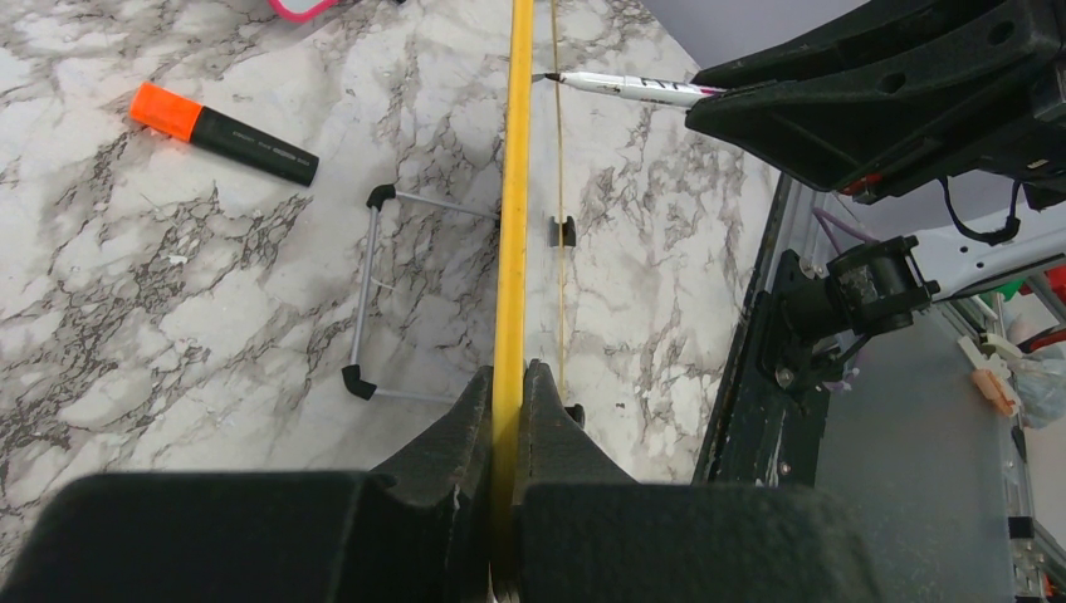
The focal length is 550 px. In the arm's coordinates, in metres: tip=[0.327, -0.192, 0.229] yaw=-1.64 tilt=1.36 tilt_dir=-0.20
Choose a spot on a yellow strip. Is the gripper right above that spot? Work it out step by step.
Yellow strip: pixel (508, 363)
Spot straight below the gripper: (342, 480)
Offset right in the image ≈ -0.015 m (measured parallel to the ground, though from here the point appears right of the landing spot)
Offset up in the image ≈ -0.008 m (measured parallel to the ground, though from here the point appears above the landing spot)
Image right, in the arm's axes = (cos(yaw), sin(yaw)) = (cos(-1.64), sin(-1.64)) = (-0.069, -0.998)
Image up, in the arm's axes = (-sin(yaw), cos(yaw)) = (0.998, -0.069)
Move = offset right × image right + offset up × image up = -0.015 × (-0.069, -0.998) + (-0.008) × (0.998, -0.069) = (-0.007, 0.016) m
New position = tip + move = (0.327, -0.192) + (-0.007, 0.016) = (0.320, -0.176) m
Distance to move = √((-0.007)² + 0.016²) = 0.017 m
Lined up (within 0.02 m)? 0.017 < 0.02, so yes
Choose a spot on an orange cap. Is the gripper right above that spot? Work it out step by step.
Orange cap: pixel (161, 109)
Spot straight below the gripper: (342, 480)
Offset right in the image ≈ -0.139 m
Offset up in the image ≈ 0.198 m
Image right, in the arm's axes = (cos(yaw), sin(yaw)) = (cos(-1.64), sin(-1.64)) = (-0.069, -0.998)
Image up, in the arm's axes = (-sin(yaw), cos(yaw)) = (0.998, -0.069)
Move = offset right × image right + offset up × image up = -0.139 × (-0.069, -0.998) + 0.198 × (0.998, -0.069) = (0.207, 0.125) m
New position = tip + move = (0.327, -0.192) + (0.207, 0.125) = (0.534, -0.067) m
Distance to move = √(0.207² + 0.125²) = 0.242 m
Lined up (within 0.02 m)? 0.242 ≥ 0.02, so no
